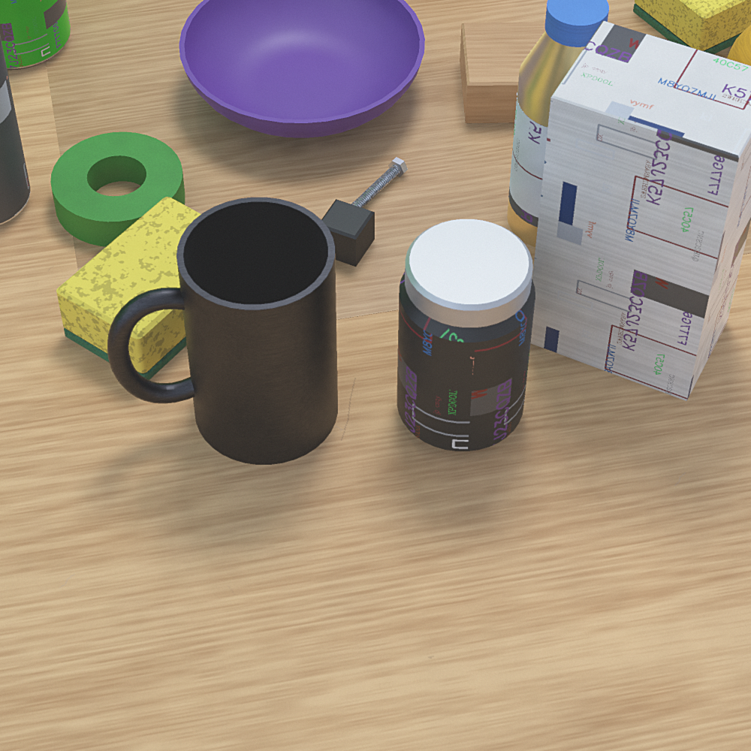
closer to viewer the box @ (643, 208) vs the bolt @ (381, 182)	box
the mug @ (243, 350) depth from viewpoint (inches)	31
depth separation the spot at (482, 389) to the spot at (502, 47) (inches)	8
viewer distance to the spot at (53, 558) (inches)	32
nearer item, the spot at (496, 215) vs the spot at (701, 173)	spot at (701, 173)
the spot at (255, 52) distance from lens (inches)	41
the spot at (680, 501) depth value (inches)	33
